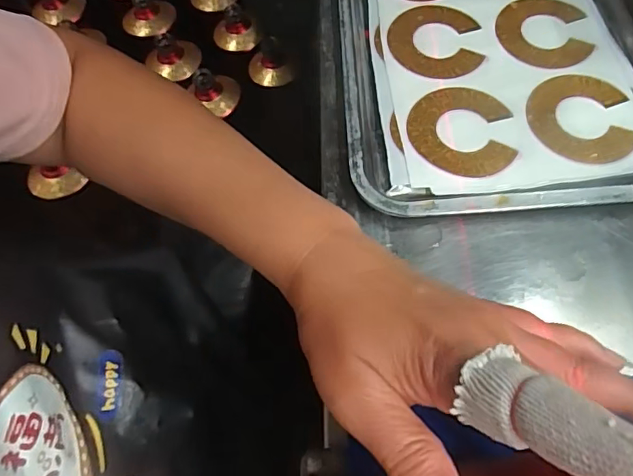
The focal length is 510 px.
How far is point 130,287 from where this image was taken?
1.522 ft

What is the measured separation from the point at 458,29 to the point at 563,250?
0.696 feet

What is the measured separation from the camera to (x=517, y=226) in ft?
1.112

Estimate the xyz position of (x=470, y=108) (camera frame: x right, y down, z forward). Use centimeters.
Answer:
(12.1, -10.1, 38.1)

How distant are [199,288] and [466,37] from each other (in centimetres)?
31.6

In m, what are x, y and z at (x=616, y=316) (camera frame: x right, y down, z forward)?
(0.191, 0.049, 0.316)

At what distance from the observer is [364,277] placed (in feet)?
0.755

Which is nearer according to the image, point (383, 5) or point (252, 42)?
point (383, 5)

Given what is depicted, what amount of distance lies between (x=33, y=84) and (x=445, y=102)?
10.69 inches

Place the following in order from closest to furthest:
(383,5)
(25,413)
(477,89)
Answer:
(25,413), (477,89), (383,5)

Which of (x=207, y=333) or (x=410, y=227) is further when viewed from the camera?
(x=207, y=333)

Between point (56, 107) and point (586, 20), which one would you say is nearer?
point (56, 107)

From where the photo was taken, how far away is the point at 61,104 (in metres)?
0.305

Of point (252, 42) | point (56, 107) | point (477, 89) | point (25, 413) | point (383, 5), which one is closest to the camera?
point (25, 413)

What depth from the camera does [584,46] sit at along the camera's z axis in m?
0.398

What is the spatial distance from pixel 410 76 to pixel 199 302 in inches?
10.28

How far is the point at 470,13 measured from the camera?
16.54 inches

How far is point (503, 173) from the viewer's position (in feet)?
1.152

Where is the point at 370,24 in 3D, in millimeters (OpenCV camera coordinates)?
(47, -185, 419)

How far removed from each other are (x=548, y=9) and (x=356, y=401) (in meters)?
0.391

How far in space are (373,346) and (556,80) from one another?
11.87 inches

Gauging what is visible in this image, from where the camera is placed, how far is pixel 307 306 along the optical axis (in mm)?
233

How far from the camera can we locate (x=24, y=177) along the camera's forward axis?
64.6 centimetres
